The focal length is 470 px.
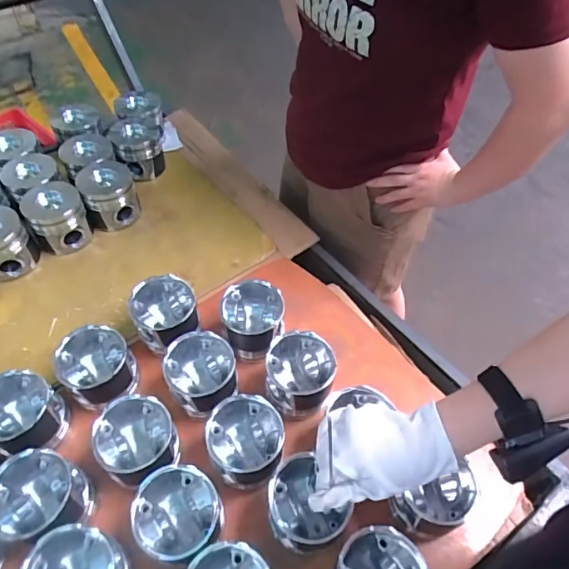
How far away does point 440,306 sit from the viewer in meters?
1.721

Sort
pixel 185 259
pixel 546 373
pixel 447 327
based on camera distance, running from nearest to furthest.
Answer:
1. pixel 546 373
2. pixel 185 259
3. pixel 447 327

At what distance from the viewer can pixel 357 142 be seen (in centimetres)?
70.1

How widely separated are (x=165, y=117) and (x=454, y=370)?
2.672 ft

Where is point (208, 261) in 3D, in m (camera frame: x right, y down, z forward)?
(-0.131, -0.040, 0.815)

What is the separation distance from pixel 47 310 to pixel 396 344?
0.553 meters

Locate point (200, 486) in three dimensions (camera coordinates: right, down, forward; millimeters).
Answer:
(-95, 228, 534)

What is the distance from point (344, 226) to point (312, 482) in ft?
1.474

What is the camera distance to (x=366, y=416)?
1.533 ft

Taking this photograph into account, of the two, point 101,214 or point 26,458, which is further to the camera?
point 101,214

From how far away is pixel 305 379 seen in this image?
26.18 inches

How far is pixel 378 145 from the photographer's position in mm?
706

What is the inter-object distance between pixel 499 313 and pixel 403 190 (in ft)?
3.604

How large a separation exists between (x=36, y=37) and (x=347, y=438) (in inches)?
93.51

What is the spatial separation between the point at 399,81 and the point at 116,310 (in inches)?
21.12

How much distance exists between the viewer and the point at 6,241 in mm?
747

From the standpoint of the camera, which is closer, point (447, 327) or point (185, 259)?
point (185, 259)

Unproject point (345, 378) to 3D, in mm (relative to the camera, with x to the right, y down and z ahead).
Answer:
(91, 139, 699)

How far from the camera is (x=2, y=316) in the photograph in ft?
2.410

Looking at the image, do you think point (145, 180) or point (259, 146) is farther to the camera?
point (259, 146)

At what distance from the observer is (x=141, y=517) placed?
1.680ft

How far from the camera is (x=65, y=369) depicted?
609 millimetres

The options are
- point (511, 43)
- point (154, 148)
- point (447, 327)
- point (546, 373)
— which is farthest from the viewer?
point (447, 327)
